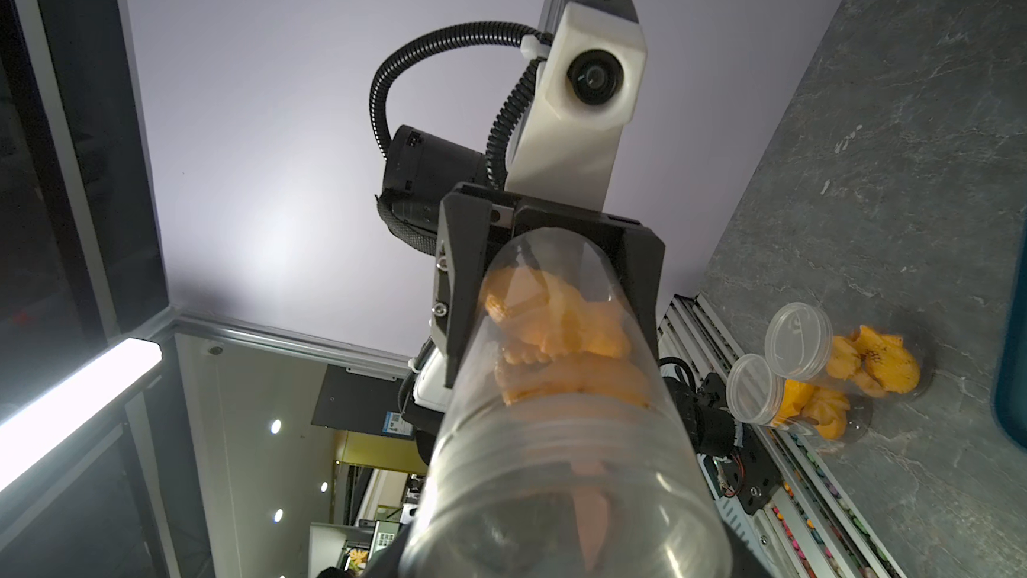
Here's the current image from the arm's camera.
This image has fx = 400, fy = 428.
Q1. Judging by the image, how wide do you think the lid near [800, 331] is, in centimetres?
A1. 5.6 cm

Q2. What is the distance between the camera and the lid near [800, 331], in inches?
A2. 13.6 in

